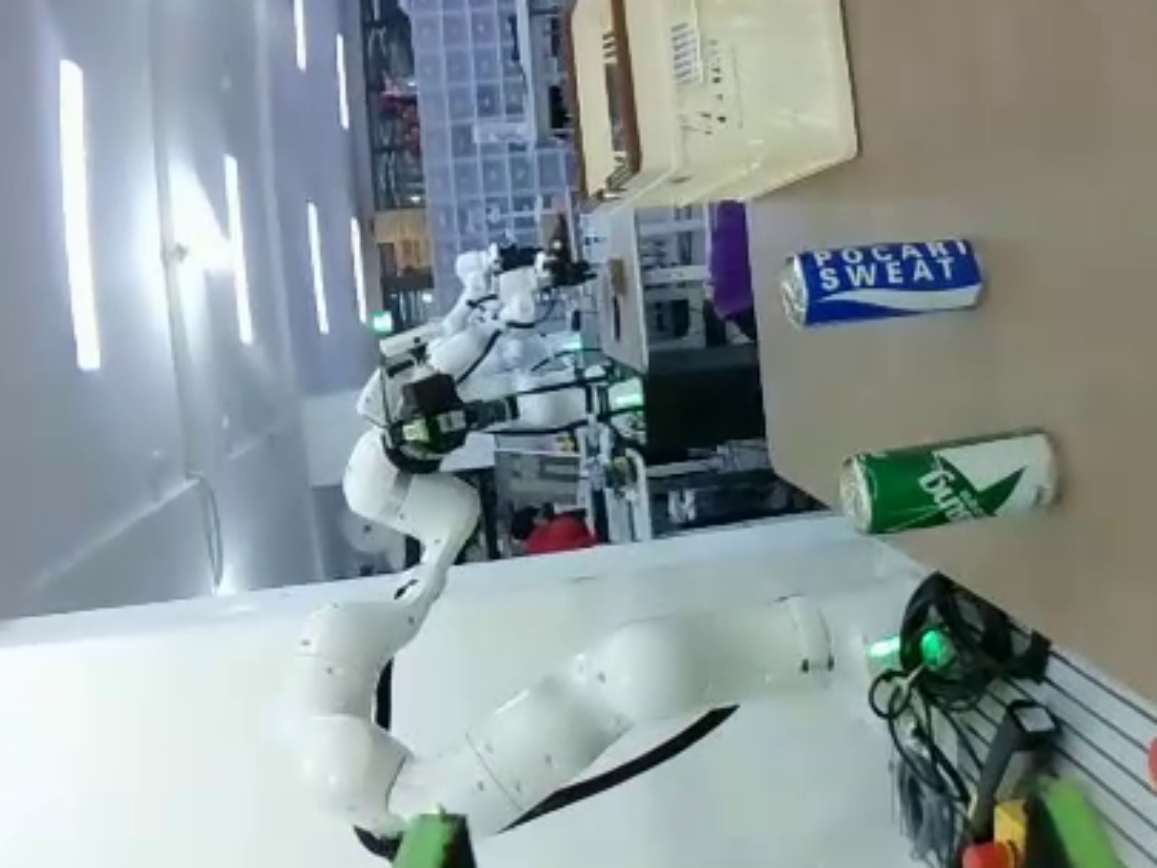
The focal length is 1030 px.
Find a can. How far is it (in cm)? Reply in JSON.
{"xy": [889, 278], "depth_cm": 67.8}
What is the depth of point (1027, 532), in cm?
68.2
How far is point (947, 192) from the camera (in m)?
0.726
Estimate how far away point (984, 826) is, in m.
0.954
